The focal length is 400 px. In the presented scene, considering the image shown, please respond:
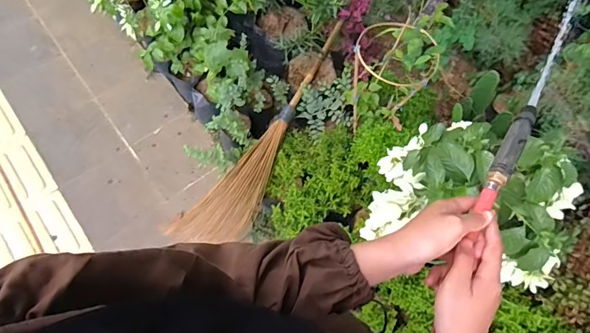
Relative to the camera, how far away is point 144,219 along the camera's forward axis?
5.288 ft

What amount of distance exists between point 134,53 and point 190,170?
687 mm

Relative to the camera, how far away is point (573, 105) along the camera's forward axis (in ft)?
3.96

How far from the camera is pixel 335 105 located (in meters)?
1.46

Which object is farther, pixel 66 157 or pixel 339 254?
pixel 66 157

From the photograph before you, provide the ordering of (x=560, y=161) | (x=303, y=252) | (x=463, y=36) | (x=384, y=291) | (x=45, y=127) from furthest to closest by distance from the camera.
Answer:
(x=45, y=127) > (x=463, y=36) > (x=384, y=291) > (x=560, y=161) > (x=303, y=252)

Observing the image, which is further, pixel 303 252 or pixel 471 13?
pixel 471 13

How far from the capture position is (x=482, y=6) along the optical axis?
160.1 cm

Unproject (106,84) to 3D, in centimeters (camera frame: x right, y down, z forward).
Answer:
(-88.9, -38.4, 186.6)

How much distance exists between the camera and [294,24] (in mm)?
1763

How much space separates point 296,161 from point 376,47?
59.6cm

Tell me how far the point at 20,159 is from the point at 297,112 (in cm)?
120.2

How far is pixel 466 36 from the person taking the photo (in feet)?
5.14

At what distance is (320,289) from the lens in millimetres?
377

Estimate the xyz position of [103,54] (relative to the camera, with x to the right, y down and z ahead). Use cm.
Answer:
(-93.1, -54.4, 192.4)

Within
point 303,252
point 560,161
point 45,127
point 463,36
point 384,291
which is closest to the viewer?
point 303,252

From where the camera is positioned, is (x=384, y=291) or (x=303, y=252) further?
(x=384, y=291)

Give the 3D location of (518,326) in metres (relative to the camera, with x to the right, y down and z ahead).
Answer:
(0.668, 0.477, 1.188)

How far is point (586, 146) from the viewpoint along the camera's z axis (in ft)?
4.06

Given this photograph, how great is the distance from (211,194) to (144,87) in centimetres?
78.1

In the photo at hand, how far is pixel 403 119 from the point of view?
1.30 m

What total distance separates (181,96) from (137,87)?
220 mm

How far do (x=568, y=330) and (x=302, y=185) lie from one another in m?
0.95
